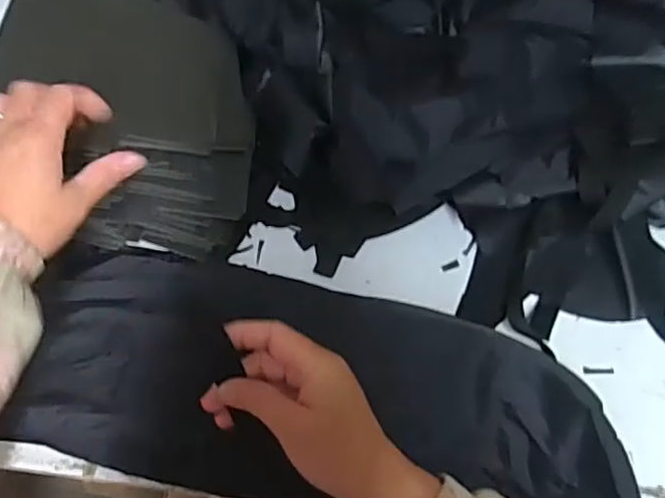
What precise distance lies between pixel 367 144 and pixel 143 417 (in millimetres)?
325

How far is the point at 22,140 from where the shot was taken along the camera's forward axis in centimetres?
37.5

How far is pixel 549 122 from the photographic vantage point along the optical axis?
0.629m

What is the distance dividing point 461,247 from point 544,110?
151mm

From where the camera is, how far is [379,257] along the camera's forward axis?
2.046 ft

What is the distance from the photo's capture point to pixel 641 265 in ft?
2.061

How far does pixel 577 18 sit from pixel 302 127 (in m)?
0.284

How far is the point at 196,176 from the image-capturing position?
1.860 feet

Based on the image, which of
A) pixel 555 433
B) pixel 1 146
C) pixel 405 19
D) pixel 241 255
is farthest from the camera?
pixel 405 19

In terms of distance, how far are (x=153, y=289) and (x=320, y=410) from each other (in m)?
0.271

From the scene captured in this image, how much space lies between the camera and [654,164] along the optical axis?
605mm

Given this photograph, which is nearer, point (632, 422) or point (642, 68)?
point (632, 422)

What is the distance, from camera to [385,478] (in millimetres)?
357

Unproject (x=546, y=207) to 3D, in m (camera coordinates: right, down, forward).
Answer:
(0.198, -0.037, 0.615)

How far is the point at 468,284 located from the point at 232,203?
0.235m

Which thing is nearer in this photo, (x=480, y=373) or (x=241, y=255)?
(x=480, y=373)

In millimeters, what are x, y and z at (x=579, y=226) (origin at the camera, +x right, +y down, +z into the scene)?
(230, -19, 620)

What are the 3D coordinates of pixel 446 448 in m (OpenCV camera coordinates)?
(0.096, 0.170, 0.533)

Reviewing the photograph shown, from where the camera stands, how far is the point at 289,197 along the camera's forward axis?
0.631 m

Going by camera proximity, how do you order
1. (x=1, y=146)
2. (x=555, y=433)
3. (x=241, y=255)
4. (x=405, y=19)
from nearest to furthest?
1. (x=1, y=146)
2. (x=555, y=433)
3. (x=241, y=255)
4. (x=405, y=19)

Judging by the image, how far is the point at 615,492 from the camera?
1.734 feet

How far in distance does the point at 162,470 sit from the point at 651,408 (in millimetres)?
434
